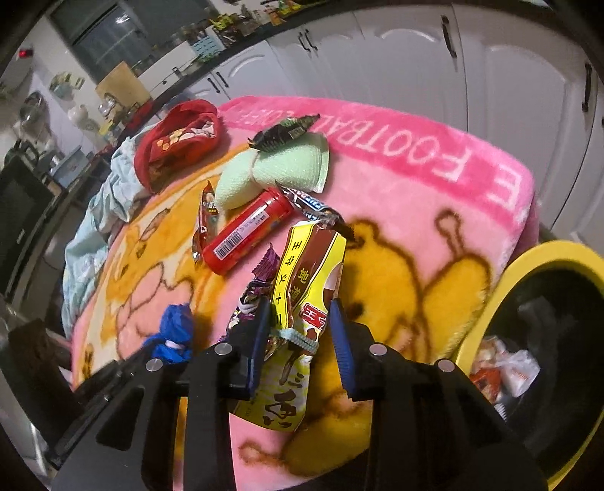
From one end to the other, the red tube is roughly 8.9 cm.
The red tube is roughly 2.9 cm across.
The real-world distance between the red tube at (271,207) and the red garment at (189,130) is approximately 27.1 cm.
Between the red tube and the red garment, the nearer to the camera turns out to be the red tube.
